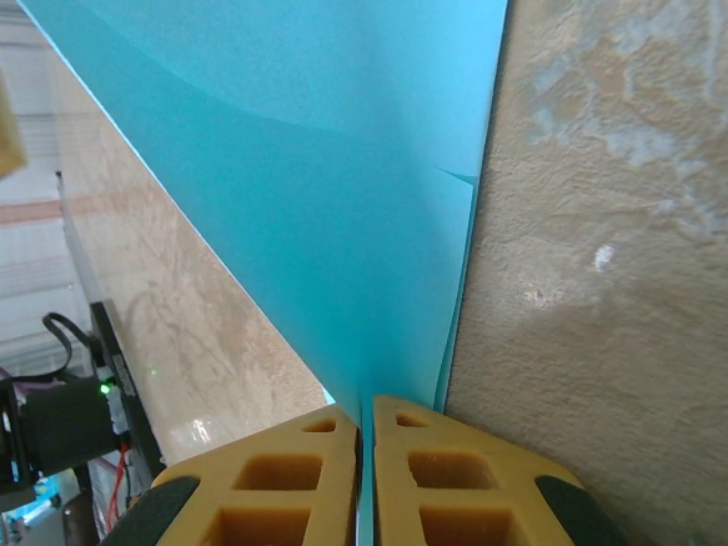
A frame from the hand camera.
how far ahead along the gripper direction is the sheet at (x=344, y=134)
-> 1.9 centimetres
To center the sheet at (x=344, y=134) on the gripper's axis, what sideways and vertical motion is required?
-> left 0.5 centimetres and up 5.0 centimetres
